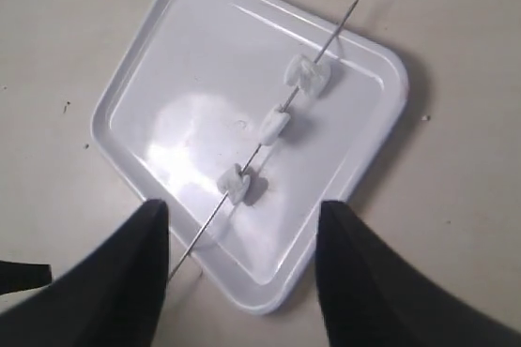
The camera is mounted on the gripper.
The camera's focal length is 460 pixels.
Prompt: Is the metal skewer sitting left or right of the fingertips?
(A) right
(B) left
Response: A

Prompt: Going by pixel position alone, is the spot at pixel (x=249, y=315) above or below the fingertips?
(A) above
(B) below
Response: B

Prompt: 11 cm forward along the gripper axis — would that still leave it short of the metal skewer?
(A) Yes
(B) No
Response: A

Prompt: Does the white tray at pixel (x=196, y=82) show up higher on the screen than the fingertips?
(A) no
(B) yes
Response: B

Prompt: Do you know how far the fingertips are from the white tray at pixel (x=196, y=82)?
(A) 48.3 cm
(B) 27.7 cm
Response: B

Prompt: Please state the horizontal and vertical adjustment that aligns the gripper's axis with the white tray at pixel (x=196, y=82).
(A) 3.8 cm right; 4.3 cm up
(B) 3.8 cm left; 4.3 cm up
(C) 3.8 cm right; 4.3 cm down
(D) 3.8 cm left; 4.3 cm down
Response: D

